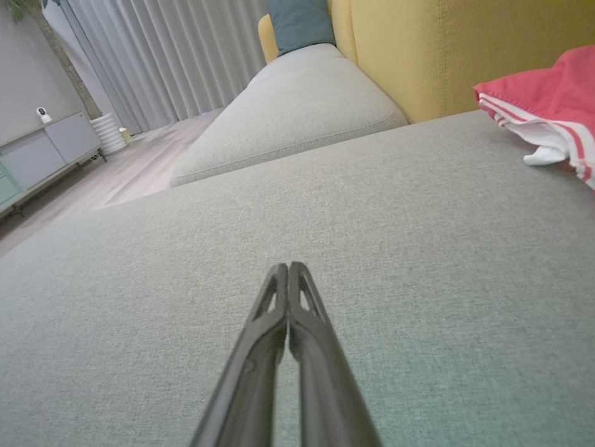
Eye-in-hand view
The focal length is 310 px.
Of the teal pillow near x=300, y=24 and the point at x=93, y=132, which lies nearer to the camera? the teal pillow near x=300, y=24
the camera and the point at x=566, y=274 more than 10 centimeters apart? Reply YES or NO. YES
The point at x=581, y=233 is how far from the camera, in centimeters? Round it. ~19 centimeters
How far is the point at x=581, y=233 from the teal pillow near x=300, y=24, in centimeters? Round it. ~273 centimeters
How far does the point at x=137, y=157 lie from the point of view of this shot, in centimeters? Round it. ~274 centimeters
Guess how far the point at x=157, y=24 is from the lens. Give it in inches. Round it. ~131 inches
